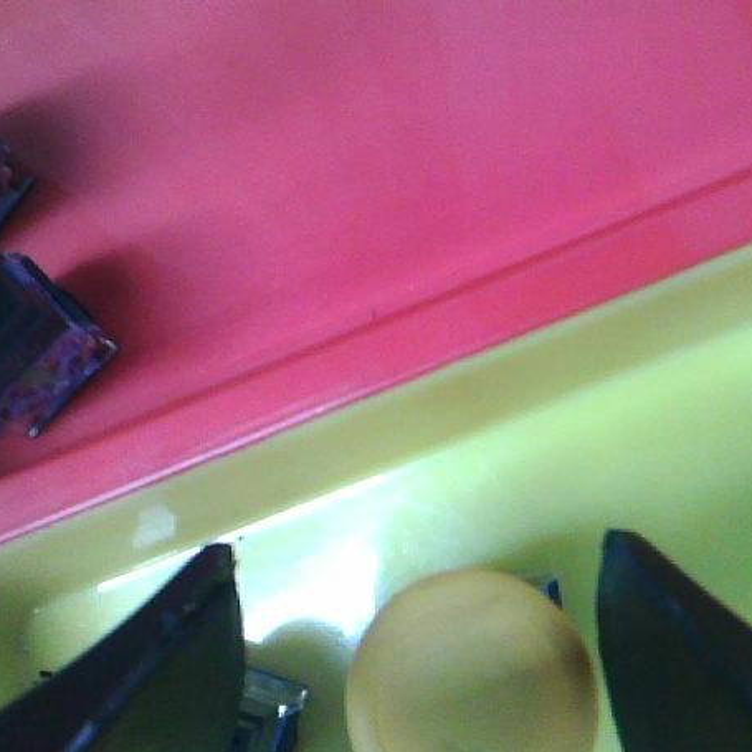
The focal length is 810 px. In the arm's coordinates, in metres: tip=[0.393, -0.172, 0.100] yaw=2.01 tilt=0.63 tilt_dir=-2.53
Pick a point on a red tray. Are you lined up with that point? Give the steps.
Red tray: at (308, 202)
Going straight down, the gripper lands at: (443, 600)
Error right in the image ≈ -0.042 m
Error up in the image ≈ 0.104 m
Image right, in the arm's axes = (cos(yaw), sin(yaw)) = (cos(2.01), sin(2.01)) = (-0.425, 0.905)
Image up, in the arm's axes = (-sin(yaw), cos(yaw)) = (-0.905, -0.425)
Move = error right * image right + error up * image up = -0.042 * (-0.425, 0.905) + 0.104 * (-0.905, -0.425) = (-0.076, -0.082) m
New position = tip + move = (0.393, -0.172) + (-0.076, -0.082) = (0.317, -0.254) m
Distance to move = sqrt((-0.076)^2 + (-0.082)^2) = 0.112 m
Lined up (within 0.02 m)? 0.112 >= 0.02, so no
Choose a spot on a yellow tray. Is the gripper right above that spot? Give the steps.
Yellow tray: at (744, 412)
Going straight down, the gripper lands at: (443, 600)
Error right in the image ≈ 0.067 m
Error up in the image ≈ 0.043 m
Image right, in the arm's axes = (cos(yaw), sin(yaw)) = (cos(2.01), sin(2.01)) = (-0.425, 0.905)
Image up, in the arm's axes = (-sin(yaw), cos(yaw)) = (-0.905, -0.425)
Move = error right * image right + error up * image up = 0.067 * (-0.425, 0.905) + 0.043 * (-0.905, -0.425) = (-0.067, 0.042) m
New position = tip + move = (0.393, -0.172) + (-0.067, 0.042) = (0.326, -0.130) m
Distance to move = sqrt((-0.067)^2 + 0.042^2) = 0.079 m
Lined up (within 0.02 m)? 0.079 >= 0.02, so no
